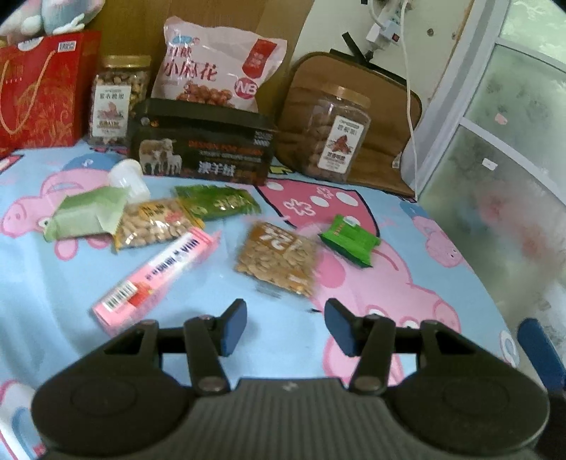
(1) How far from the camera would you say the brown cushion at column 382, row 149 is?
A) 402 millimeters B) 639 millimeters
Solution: B)
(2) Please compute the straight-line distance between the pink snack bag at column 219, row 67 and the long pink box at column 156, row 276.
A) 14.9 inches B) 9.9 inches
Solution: A)
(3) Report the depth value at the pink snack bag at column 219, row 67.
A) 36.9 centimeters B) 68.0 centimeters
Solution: A)
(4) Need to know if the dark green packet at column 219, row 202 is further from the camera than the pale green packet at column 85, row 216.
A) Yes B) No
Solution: A)
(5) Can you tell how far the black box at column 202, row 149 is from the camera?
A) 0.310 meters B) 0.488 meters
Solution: A)
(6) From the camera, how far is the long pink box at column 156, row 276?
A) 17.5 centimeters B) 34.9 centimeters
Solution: A)
